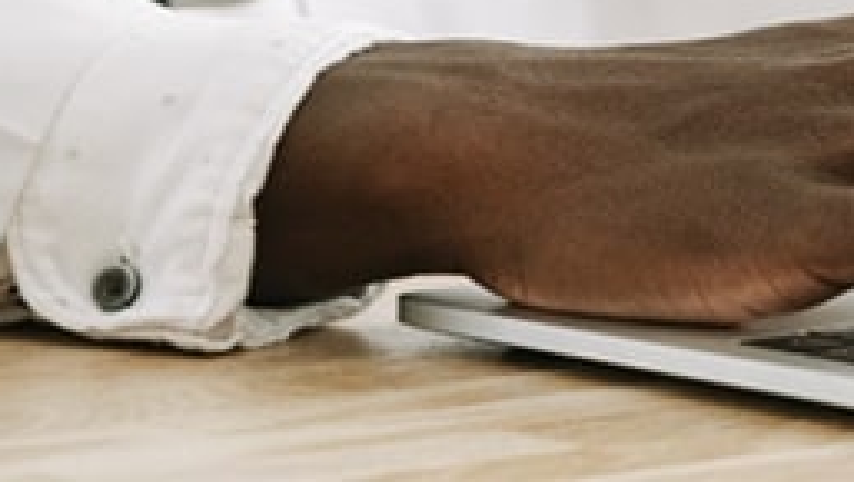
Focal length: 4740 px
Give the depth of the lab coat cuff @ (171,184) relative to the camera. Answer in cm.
90.9
